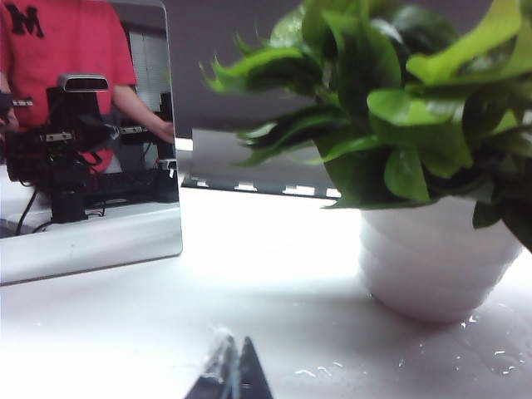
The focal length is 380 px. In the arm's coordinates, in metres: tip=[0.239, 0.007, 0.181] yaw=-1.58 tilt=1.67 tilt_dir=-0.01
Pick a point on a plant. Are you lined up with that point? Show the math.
Plant: pixel (418, 120)
Spot straight below the gripper: below the image
Error right in the image ~ 0.070 m
Error up in the image ~ 0.093 m
Image right, in the arm's axes = (cos(yaw), sin(yaw)) = (cos(-1.58), sin(-1.58)) = (-0.009, -1.000)
Image up, in the arm's axes = (-sin(yaw), cos(yaw)) = (1.000, -0.009)
Move = error right * image right + error up * image up = 0.070 * (-0.009, -1.000) + 0.093 * (1.000, -0.009) = (0.092, -0.071) m
New position = tip + move = (0.239, 0.007) + (0.092, -0.071) = (0.331, -0.064) m
Length of the move = sqrt(0.092**2 + (-0.071)**2) = 0.116 m
Lined up (within 0.02 m)? 0.116 >= 0.02, so no
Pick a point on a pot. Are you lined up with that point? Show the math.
Pot: pixel (433, 268)
Spot straight below the gripper: below the image
Error right in the image ~ 0.137 m
Error up in the image ~ 0.175 m
Image right, in the arm's axes = (cos(yaw), sin(yaw)) = (cos(-1.58), sin(-1.58)) = (-0.009, -1.000)
Image up, in the arm's axes = (-sin(yaw), cos(yaw)) = (1.000, -0.009)
Move = error right * image right + error up * image up = 0.137 * (-0.009, -1.000) + 0.175 * (1.000, -0.009) = (0.174, -0.139) m
New position = tip + move = (0.239, 0.007) + (0.174, -0.139) = (0.413, -0.132) m
Length of the move = sqrt(0.174**2 + (-0.139)**2) = 0.223 m
Lined up (within 0.02 m)? 0.223 >= 0.02, so no
